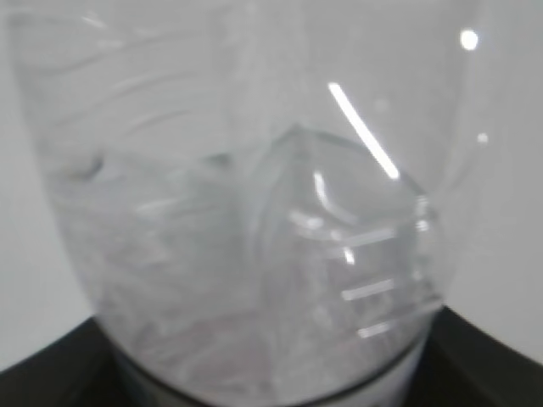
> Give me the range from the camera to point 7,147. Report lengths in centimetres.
Roughly 31.0 centimetres from the viewpoint.
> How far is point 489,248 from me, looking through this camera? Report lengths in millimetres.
Maybe 290 millimetres.
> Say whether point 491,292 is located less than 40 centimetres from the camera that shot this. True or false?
True
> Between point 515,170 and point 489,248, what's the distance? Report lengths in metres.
approx 0.064 metres
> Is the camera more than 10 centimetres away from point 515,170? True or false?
True
